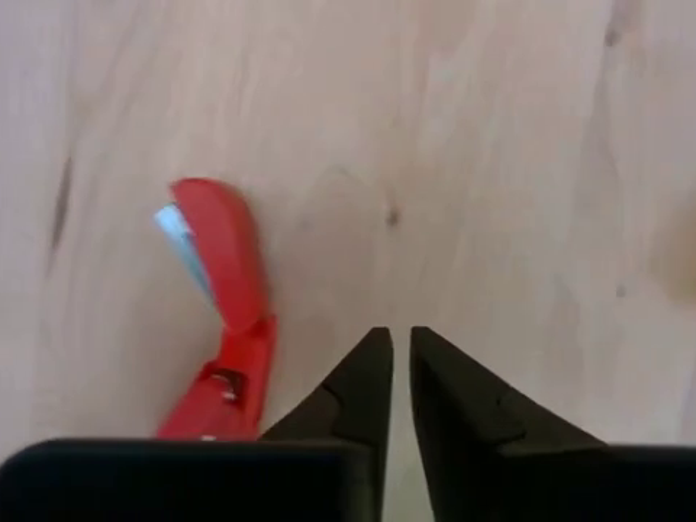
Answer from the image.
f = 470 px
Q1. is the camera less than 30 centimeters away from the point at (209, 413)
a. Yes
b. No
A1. a

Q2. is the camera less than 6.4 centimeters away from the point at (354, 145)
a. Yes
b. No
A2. b

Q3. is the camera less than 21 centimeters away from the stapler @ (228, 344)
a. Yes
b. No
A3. a

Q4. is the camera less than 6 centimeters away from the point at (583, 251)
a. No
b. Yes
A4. a

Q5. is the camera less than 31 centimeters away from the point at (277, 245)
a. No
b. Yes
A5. b

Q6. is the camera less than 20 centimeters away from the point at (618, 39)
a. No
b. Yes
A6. b

